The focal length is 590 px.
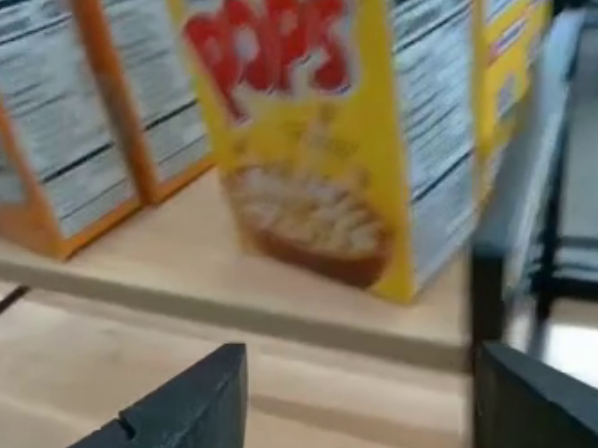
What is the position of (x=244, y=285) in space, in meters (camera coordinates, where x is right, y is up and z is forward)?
(-0.018, -0.020, 0.194)

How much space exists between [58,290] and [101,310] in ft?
0.763

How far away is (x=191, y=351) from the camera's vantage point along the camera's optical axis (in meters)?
0.390

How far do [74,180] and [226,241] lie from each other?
6.0 centimetres

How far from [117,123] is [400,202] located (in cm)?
13.0

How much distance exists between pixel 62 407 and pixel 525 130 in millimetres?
323

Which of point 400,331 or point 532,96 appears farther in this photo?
point 532,96

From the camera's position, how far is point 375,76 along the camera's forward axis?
13.2 cm

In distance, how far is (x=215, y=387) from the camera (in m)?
0.084

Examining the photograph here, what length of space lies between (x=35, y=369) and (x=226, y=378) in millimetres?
367

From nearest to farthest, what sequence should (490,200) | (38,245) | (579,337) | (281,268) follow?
(490,200) → (281,268) → (38,245) → (579,337)

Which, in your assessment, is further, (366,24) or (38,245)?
(38,245)

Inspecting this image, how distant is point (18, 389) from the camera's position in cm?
38.8

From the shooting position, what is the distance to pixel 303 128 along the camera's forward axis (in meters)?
0.154

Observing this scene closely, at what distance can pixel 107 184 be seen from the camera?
23.1 centimetres

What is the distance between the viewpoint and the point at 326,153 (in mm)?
153

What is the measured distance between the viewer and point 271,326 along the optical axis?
18.3 centimetres

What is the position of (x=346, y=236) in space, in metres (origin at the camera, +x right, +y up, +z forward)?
(0.014, -0.004, 0.166)

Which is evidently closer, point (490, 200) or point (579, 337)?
point (490, 200)

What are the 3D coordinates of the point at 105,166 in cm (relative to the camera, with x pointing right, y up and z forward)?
(-7.5, 2.2, 22.9)

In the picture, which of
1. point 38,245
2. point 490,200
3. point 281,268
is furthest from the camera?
point 38,245

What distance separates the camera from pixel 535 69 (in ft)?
0.704

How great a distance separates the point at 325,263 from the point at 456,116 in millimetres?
58
